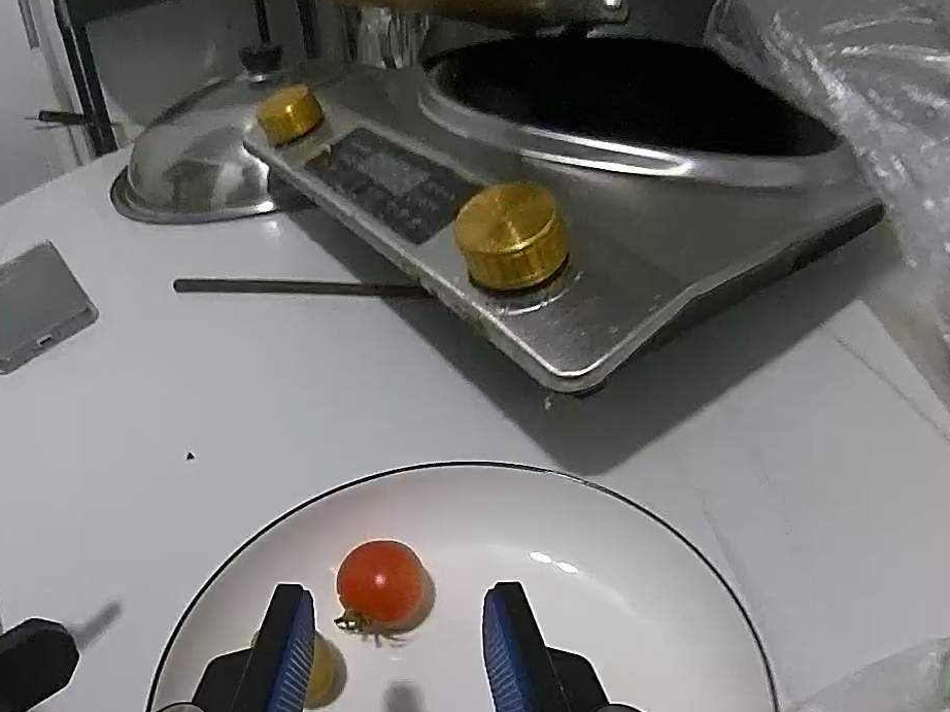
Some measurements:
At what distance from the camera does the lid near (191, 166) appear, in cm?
The lid near (191, 166) sits about 49.5 centimetres away.
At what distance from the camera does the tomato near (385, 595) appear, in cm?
The tomato near (385, 595) sits about 18.9 centimetres away.
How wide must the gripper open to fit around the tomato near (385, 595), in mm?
Best guess: 29 millimetres.
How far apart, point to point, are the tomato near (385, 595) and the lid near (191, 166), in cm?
I'd say 45.0 centimetres.
